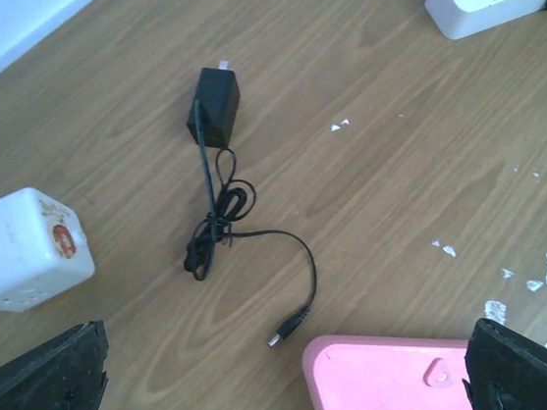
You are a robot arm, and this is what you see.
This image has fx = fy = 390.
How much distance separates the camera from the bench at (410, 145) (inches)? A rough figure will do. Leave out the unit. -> 12
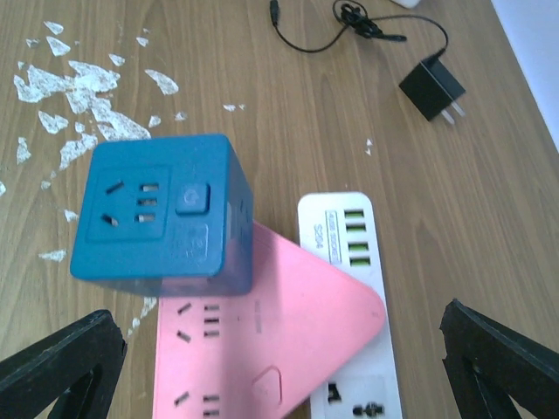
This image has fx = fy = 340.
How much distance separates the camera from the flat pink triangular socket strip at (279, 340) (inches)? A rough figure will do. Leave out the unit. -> 7
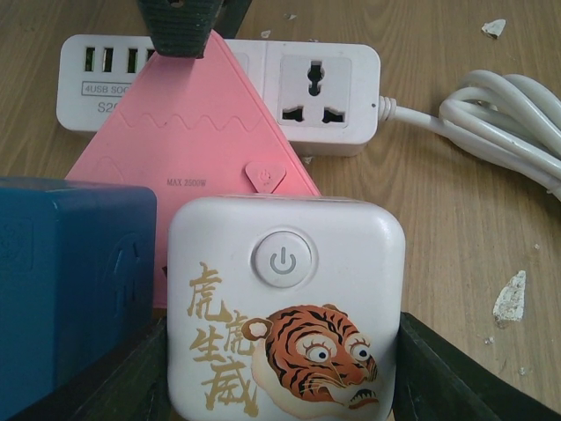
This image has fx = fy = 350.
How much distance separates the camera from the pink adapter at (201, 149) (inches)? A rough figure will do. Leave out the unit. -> 5
